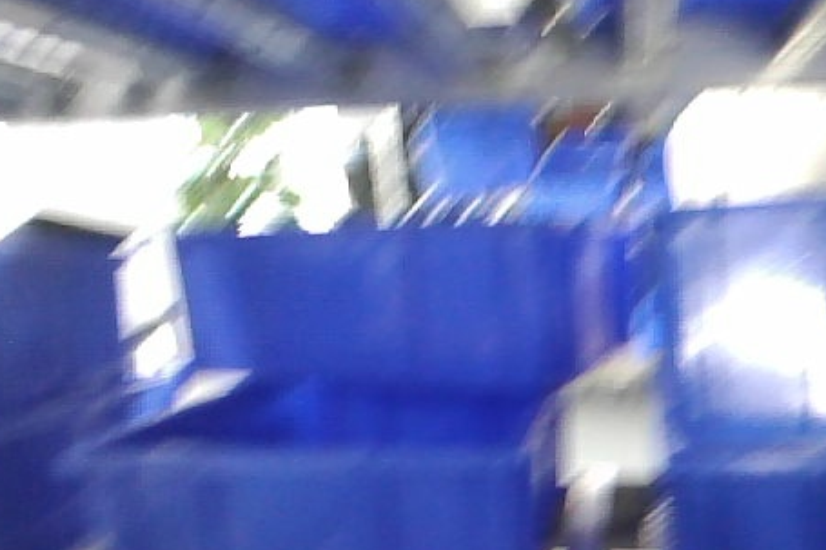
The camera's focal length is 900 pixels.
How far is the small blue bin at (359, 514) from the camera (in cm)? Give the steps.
Actual size ~ 36.0 cm
Edge pixels: (95, 493), (544, 530)
Size in pixels = sqrt((544 - 95)**2 + (530 - 493)**2) = 451 px
Distance = focal length * actual size / size in pixels = 900 * 36.0 / 451 = 71.8 cm
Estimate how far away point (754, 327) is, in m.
0.62
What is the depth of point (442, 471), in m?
0.66
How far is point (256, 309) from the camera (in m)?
0.95
